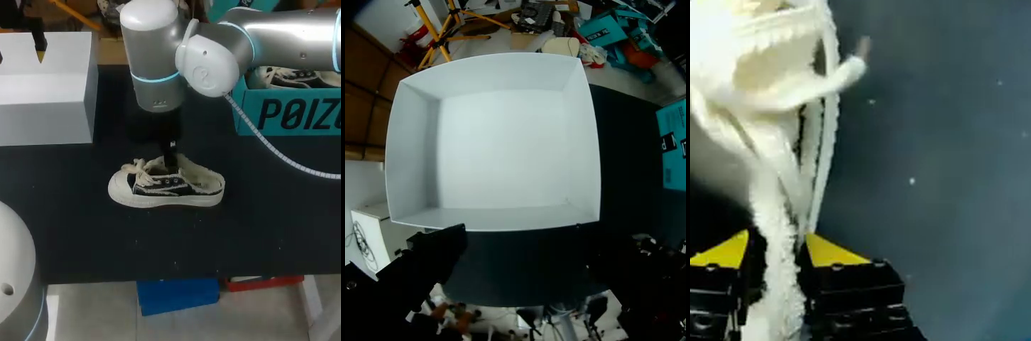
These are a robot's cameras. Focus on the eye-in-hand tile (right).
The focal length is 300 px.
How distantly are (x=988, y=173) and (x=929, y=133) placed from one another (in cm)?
5.2

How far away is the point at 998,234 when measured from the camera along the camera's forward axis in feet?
0.656

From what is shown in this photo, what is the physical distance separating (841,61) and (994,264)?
0.179 metres

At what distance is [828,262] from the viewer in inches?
3.92

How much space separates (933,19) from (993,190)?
0.111 meters

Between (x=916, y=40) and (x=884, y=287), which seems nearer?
(x=884, y=287)

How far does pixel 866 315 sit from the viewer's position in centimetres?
8.1

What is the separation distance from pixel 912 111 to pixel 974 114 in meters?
0.041

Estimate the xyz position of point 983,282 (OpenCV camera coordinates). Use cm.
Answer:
(9.9, 8.6, 21.0)

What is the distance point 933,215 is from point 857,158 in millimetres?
61

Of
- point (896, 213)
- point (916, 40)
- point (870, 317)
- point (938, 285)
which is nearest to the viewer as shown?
point (870, 317)

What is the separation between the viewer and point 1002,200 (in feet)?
0.633

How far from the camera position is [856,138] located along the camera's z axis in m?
0.161

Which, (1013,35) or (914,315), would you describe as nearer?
(1013,35)

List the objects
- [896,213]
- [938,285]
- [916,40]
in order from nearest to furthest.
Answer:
[916,40]
[896,213]
[938,285]

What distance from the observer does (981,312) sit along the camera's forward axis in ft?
0.722

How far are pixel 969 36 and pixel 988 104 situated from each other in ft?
0.135

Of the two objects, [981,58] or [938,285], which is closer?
[981,58]

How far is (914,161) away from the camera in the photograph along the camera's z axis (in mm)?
171

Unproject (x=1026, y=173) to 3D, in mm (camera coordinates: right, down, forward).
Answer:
(118, 6, 192)

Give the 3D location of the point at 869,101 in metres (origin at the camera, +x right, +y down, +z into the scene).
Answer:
(0.005, -0.036, 0.157)

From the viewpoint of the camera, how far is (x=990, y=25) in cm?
16.1

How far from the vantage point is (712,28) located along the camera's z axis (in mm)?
66
